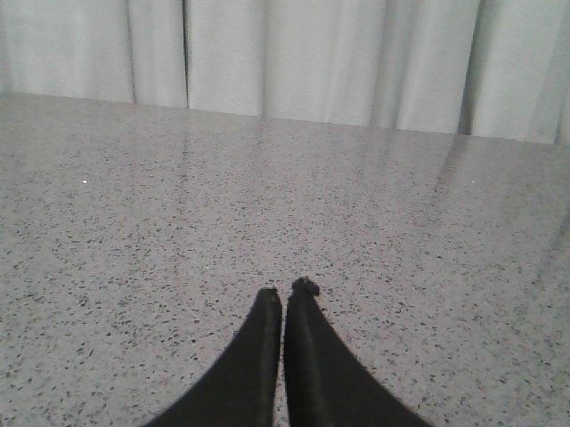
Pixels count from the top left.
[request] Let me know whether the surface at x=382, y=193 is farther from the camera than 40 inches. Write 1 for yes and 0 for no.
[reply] 0
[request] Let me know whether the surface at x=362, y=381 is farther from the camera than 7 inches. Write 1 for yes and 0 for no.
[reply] 0
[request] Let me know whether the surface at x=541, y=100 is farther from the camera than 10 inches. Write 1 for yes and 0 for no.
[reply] 1
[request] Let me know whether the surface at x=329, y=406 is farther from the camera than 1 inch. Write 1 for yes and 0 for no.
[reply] 1
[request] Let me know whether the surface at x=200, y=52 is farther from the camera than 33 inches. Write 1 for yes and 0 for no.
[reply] 0
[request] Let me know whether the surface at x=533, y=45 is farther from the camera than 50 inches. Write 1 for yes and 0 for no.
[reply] 0
